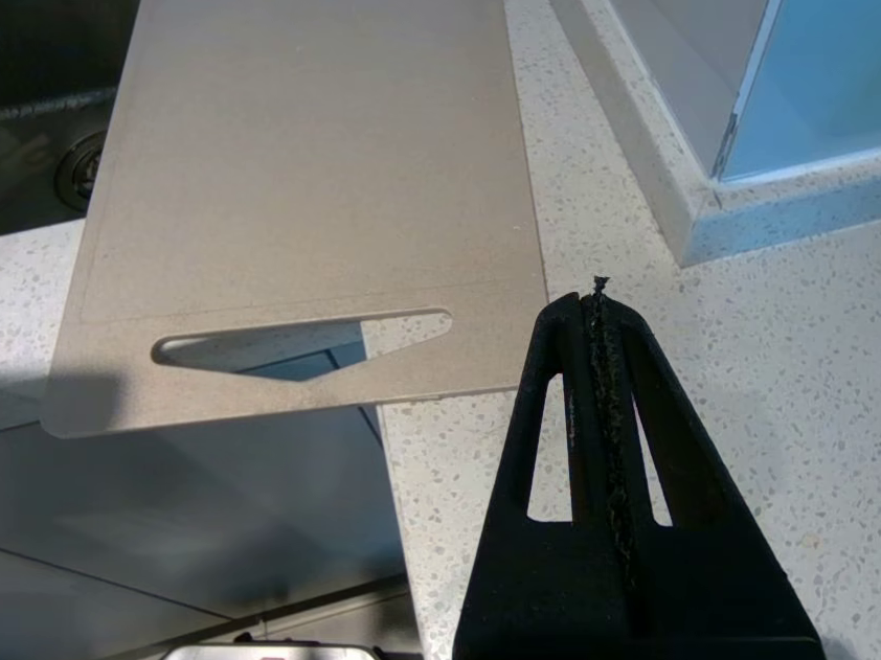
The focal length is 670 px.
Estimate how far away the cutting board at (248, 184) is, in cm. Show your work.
True size ≈ 25.8 cm
Edge pixels: (94, 201), (525, 156)
Size in the image = √((525 - 94)² + (201 - 156)²) = 433 px
Depth = focal length · true size / size in the image = 670 · 25.8 / 433 = 39.9 cm
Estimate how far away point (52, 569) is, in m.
0.644
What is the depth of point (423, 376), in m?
0.343
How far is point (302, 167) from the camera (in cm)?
40.7
